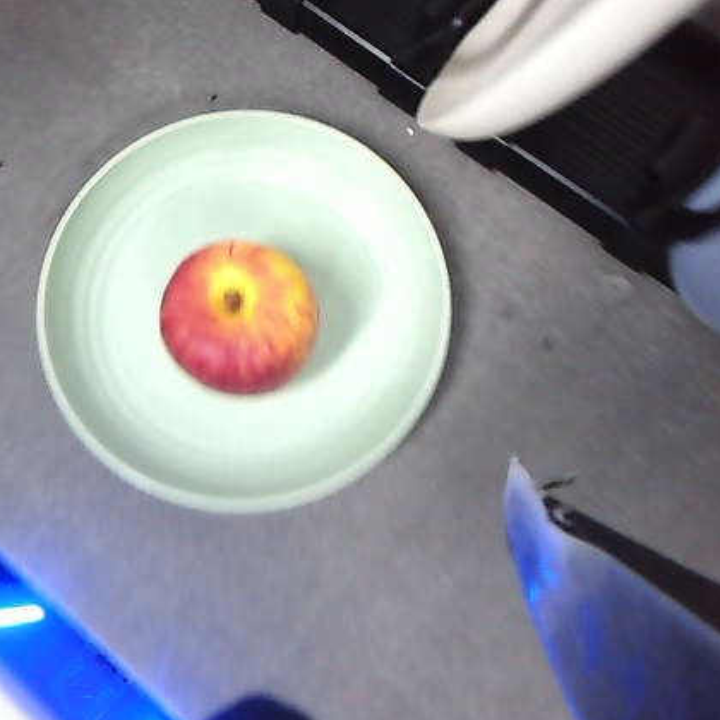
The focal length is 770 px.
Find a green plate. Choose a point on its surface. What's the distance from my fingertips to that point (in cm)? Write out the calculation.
Where the fingertips would meet: pixel (245, 501), depth: about 13.4 cm
Green plate: pixel (276, 179), depth: about 39.9 cm
Forward = object depth - fingertip depth = 39.9 - 13.4 = 26.5 cm
Right of the fingertips: about 1.6 cm
Down from the fingertips: about -11.5 cm
Distance = sqrt(forward^2 + right^2 + down^2) = sqrt(26.5^2 + 1.6^2 + (-11.5)^2) = 28.9 cm
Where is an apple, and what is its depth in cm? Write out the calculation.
Position in the image: (239, 304)
Opposite edges: (165, 291), (312, 341)
Size in the image = sqrt((312 - 165)^2 + (341 - 291)^2) = 155 px
True size: about 6.7 cm
Depth = focal length * true size / size in the image = 770 * 6.7 / 155 = 33.3 cm
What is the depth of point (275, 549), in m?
0.38
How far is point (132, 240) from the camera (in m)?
0.40
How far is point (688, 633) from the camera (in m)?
0.09
